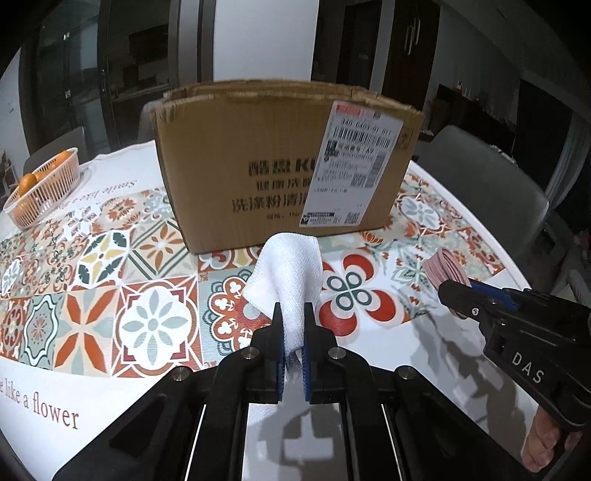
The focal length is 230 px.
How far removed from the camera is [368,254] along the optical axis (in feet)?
0.778

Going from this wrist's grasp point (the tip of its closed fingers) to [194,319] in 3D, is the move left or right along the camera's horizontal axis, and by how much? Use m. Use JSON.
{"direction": "left", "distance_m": 0.082}

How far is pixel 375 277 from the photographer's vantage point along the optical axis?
215mm

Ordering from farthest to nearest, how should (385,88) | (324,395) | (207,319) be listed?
(385,88) > (207,319) > (324,395)

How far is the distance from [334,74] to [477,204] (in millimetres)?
3407

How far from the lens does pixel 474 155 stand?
1.176ft

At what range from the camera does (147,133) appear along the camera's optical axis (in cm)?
48.0

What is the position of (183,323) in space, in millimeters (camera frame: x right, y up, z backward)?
(-91, -60, -166)

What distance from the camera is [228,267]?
0.692ft

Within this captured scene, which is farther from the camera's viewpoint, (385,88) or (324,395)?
(385,88)

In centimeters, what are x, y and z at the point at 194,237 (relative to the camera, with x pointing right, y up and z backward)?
(-9.2, 1.3, -19.7)

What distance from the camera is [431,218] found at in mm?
301

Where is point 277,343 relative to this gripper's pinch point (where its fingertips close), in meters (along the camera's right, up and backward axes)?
(-0.006, -0.002, 0.045)

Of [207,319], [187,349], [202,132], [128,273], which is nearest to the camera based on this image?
[202,132]

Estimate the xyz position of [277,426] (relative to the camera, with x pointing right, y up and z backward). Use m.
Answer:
(-0.010, -0.118, -0.120)

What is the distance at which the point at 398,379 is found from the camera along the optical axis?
0.203 ft

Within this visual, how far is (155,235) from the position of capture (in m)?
0.233

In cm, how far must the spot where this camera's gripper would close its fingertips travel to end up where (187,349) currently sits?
9.4

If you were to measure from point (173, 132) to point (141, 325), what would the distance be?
15.7 cm

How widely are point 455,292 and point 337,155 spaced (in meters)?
0.138

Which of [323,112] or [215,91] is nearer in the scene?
[323,112]

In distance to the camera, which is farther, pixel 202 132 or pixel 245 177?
pixel 245 177

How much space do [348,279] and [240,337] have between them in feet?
0.368

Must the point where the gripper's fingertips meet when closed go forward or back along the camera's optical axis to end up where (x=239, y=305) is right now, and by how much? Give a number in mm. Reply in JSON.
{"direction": "forward", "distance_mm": 53}

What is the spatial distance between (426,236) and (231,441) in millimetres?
309

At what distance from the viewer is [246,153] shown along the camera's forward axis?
0.153 meters

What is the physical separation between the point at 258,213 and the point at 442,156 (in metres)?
0.507
